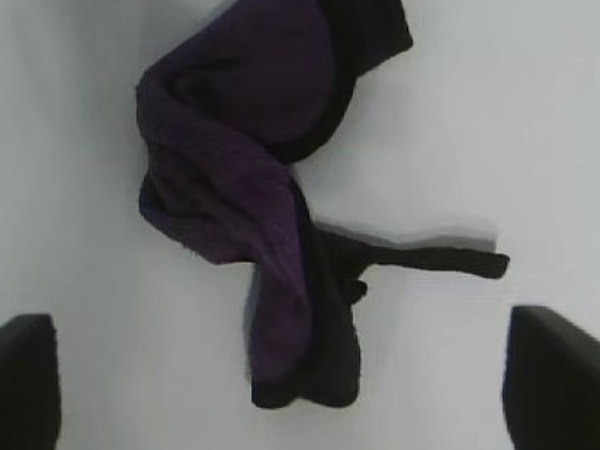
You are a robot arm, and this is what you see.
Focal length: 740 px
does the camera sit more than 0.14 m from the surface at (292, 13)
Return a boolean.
true
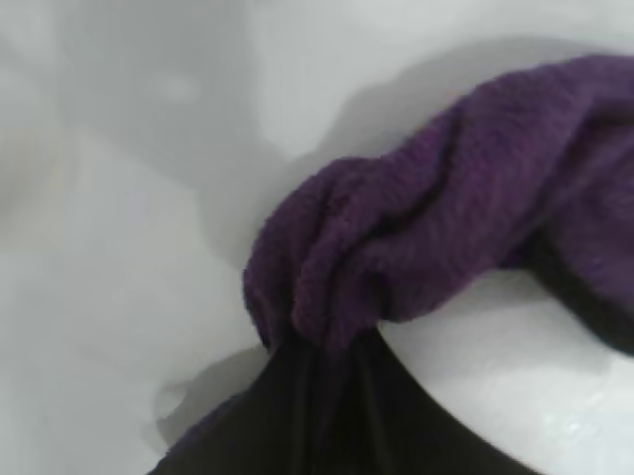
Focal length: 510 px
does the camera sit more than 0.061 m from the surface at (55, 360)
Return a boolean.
true
